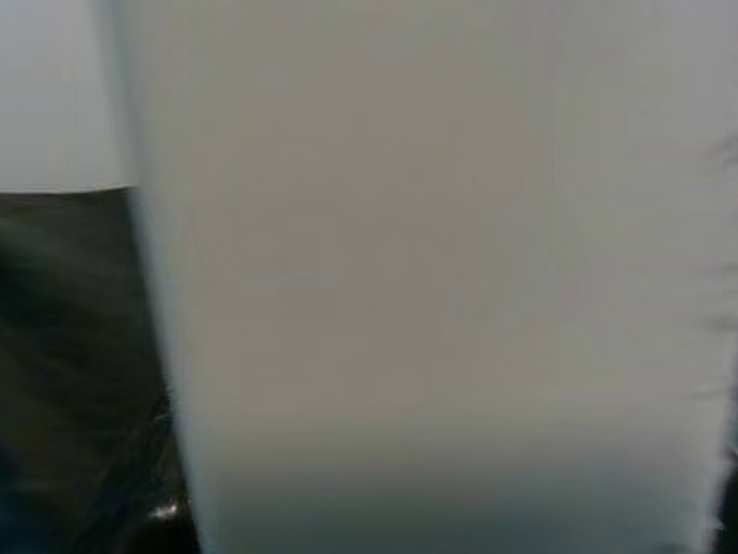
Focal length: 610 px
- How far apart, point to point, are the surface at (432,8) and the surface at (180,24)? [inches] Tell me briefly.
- 0.8 in or so.
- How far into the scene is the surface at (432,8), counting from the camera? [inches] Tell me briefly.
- Roughly 2.0 in.
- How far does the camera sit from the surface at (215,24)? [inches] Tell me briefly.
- Roughly 2.0 in from the viewpoint.
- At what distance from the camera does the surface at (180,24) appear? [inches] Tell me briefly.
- Close to 2.0 in.
